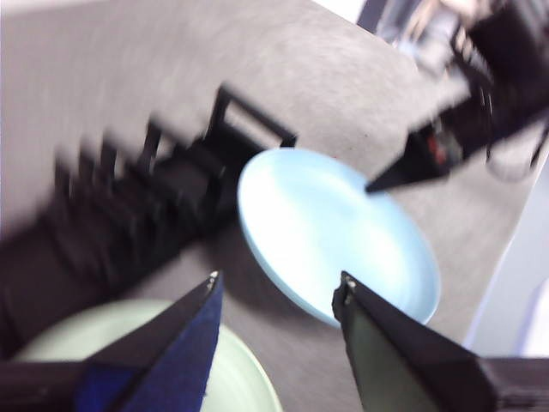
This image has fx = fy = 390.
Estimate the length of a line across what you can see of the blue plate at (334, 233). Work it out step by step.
Actual span ~ 21.3 cm
Edge pixels: (242, 171), (429, 319)
Apparent span = sqrt((429 - 242)**2 + (319 - 171)**2) = 238 px
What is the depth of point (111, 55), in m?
0.595
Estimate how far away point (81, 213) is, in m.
0.369
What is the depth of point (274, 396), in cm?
30.4
